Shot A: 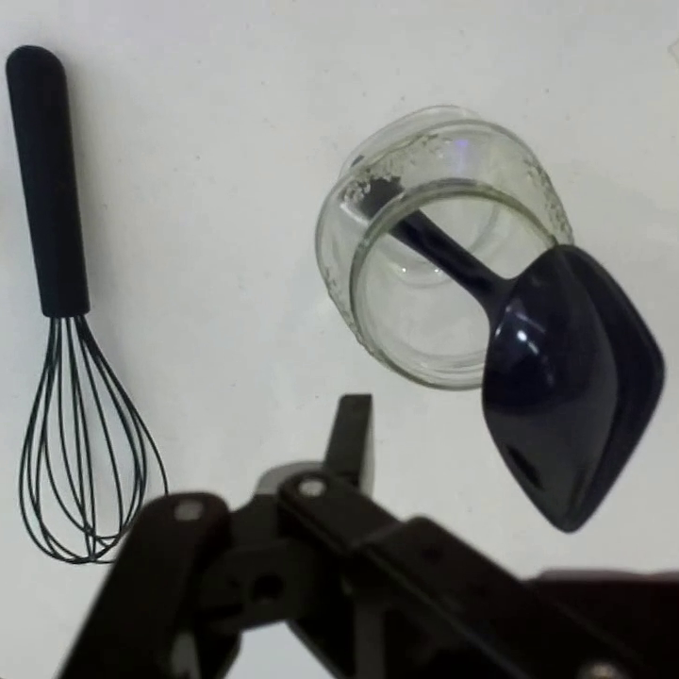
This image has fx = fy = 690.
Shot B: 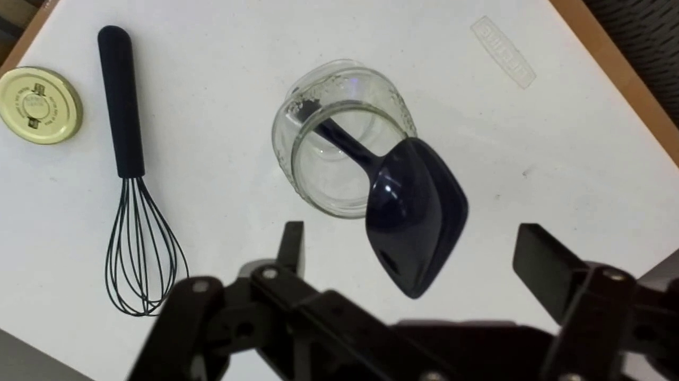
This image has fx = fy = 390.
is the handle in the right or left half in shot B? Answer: left
